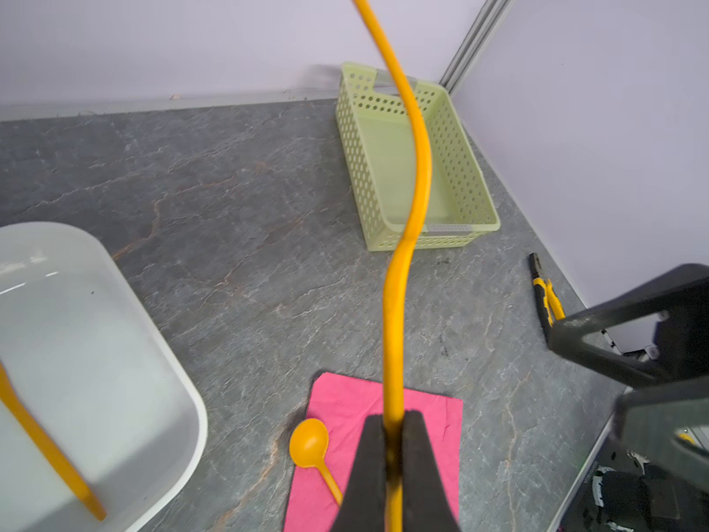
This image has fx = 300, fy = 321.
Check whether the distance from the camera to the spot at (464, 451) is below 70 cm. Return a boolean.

True

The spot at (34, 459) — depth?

27.4 cm.

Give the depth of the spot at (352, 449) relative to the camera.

34.0 cm.

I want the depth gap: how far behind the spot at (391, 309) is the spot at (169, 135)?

34.7 cm.

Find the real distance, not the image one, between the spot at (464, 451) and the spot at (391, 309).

38.9 cm.

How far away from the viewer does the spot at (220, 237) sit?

39.3 cm.

